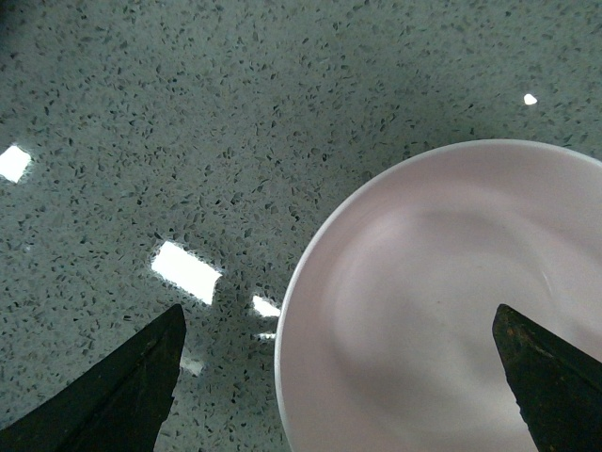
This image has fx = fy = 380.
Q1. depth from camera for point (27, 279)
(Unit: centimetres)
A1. 14.6 centimetres.

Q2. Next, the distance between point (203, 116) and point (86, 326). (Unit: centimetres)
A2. 9.3 centimetres.

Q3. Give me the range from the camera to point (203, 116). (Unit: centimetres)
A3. 14.5 centimetres.

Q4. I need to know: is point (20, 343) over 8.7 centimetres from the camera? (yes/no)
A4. Yes.

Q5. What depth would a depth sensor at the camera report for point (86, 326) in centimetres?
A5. 14.4 centimetres.

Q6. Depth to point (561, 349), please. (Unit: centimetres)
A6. 8.0 centimetres.

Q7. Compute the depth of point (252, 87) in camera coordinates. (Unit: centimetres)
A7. 14.5 centimetres.

